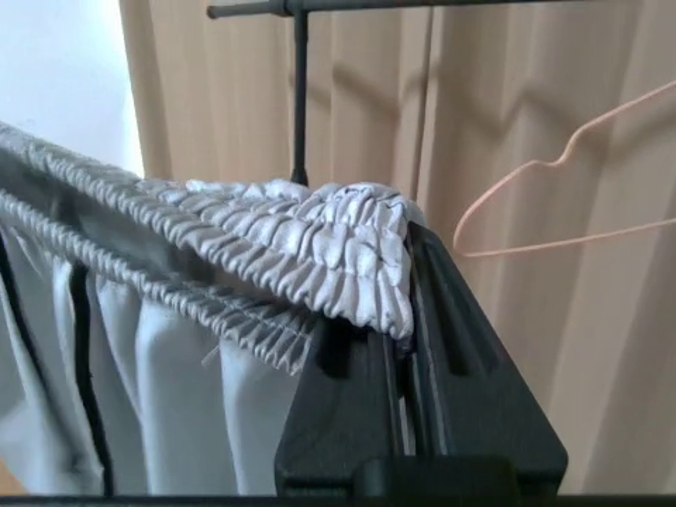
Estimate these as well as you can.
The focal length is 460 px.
Question: Say whether pixel (48, 66) is located less than 700 mm from the camera that shot this. Answer in JSON.
Answer: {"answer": false}

Question: Say whether pixel (135, 34) is located less than 3000 mm from the camera that shot this. Answer in JSON.
Answer: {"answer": true}

Question: Say whether pixel (493, 80) is located less than 2000 mm from the camera that shot this. Answer in JSON.
Answer: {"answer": true}

Question: Say whether pixel (268, 144) is located less than 500 mm from the camera that shot this. Answer in JSON.
Answer: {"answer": false}

Question: Say whether pixel (518, 300) is located less than 300 mm from the camera that shot this. Answer in JSON.
Answer: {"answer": false}

Question: Say whether pixel (578, 95) is located less than 400 mm from the camera that shot this. Answer in JSON.
Answer: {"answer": false}

Question: Find the depth of pixel (249, 119). Answer in millimetres. Answer in JSON.
Answer: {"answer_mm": 1176}

Question: So how far is pixel (135, 34) from pixel (493, 80) (millimetres)? Answer in JSON.
Answer: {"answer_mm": 1239}

